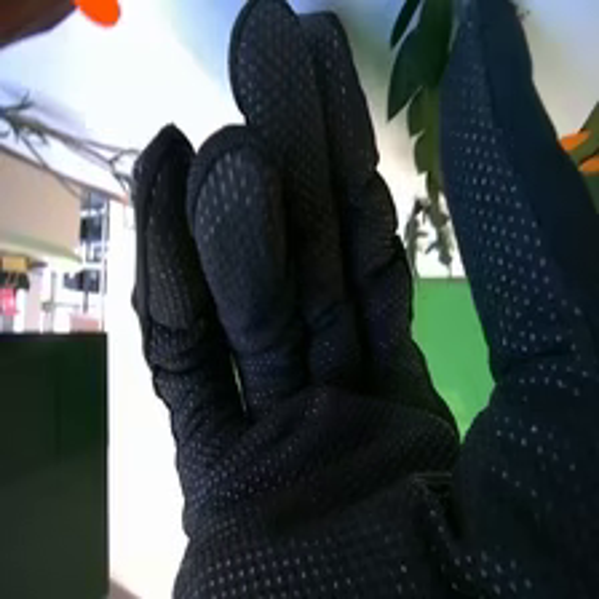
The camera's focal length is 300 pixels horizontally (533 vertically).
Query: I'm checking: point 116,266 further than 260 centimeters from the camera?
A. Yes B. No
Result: A.
